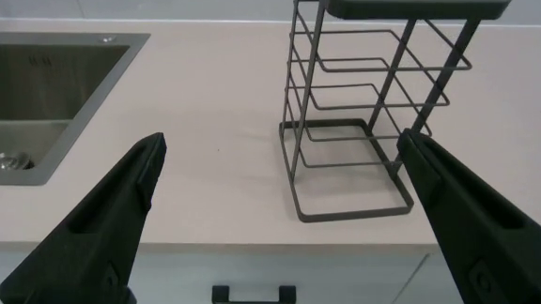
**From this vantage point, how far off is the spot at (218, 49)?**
About 23.5 in from the camera.

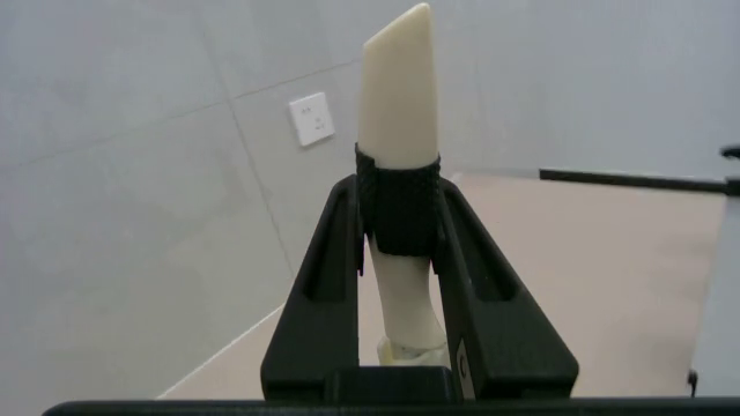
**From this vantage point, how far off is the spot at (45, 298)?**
About 19.3 in from the camera.

